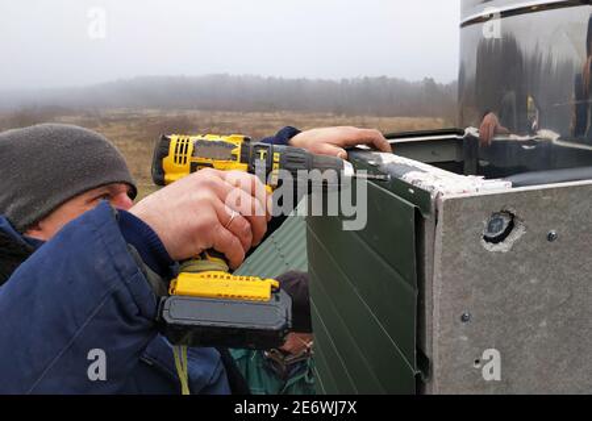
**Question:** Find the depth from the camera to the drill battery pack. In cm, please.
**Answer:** roughly 69.0cm

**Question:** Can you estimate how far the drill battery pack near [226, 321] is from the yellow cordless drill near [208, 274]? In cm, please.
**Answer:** roughly 6.0cm

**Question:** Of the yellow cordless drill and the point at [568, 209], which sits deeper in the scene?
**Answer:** the yellow cordless drill

